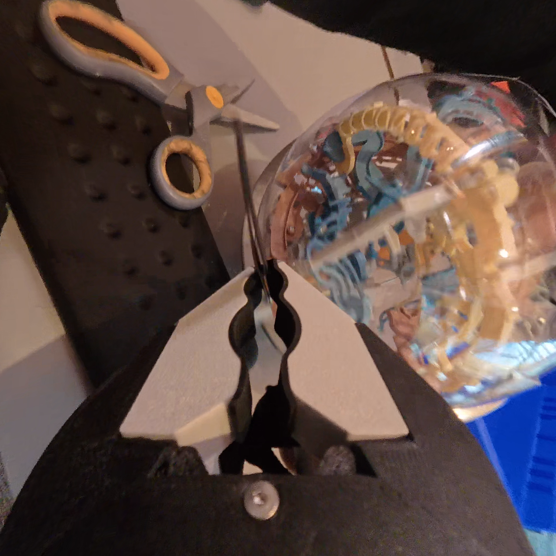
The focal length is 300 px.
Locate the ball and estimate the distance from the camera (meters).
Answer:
[427,229], 0.125 meters

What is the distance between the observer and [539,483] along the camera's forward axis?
0.361 metres

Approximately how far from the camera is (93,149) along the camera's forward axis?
16.3 cm

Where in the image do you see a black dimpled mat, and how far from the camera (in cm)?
[103, 190], 16.1 cm

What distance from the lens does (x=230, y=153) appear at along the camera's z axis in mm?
258

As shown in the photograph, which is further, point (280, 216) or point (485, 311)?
point (280, 216)

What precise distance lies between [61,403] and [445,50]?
0.975 ft

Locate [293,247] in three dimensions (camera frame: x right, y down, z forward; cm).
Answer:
(0.8, -1.4, 14.8)

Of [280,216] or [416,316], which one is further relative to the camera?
[280,216]

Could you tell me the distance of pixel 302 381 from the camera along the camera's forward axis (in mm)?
74

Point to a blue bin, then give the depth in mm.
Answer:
(541, 458), 392 mm

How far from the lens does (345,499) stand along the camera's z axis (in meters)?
0.048

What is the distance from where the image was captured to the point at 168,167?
19.5 centimetres

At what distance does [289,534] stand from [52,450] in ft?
0.162

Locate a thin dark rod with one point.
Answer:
(247,190)

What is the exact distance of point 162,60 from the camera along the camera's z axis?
0.199 m

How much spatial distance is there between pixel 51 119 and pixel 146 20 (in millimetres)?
144

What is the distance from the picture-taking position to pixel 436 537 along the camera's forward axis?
44 millimetres

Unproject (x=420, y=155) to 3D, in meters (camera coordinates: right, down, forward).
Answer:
(0.059, -0.050, 0.130)

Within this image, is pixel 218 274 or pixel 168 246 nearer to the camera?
pixel 168 246

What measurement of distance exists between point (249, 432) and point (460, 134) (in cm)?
19.7
